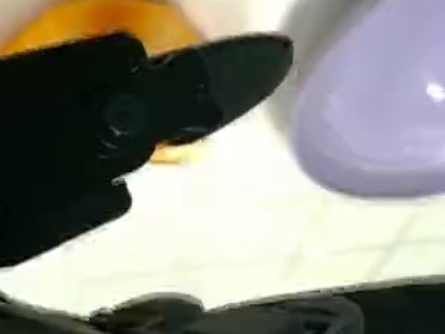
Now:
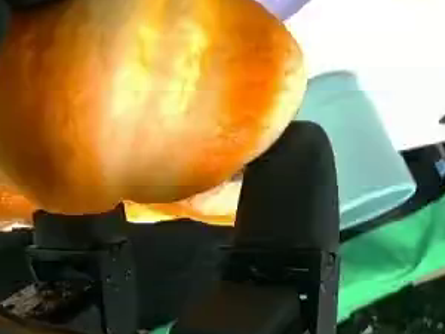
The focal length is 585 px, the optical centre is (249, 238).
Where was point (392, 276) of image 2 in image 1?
out of view
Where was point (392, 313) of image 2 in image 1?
out of view
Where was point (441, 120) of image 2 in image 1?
out of view
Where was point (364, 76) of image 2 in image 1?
out of view
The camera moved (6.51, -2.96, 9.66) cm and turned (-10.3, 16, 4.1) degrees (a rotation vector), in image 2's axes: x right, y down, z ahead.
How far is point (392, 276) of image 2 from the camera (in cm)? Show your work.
In image 1: out of view, so can't triangulate
Depth: about 107.0 cm
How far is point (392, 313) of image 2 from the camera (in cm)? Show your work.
In image 1: out of view, so can't triangulate
Depth: about 475.8 cm
